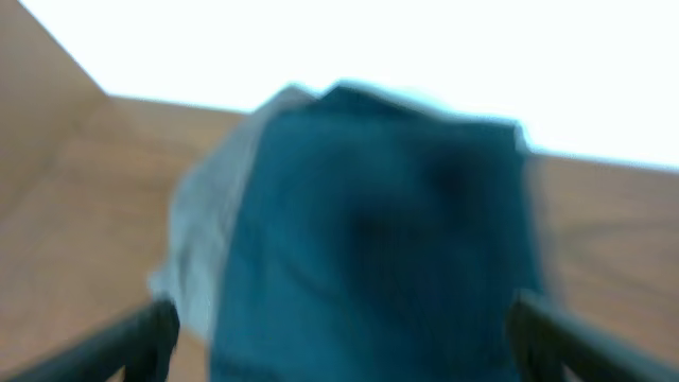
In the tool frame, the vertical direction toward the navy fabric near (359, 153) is down.
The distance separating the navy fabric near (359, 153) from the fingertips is 11 inches.
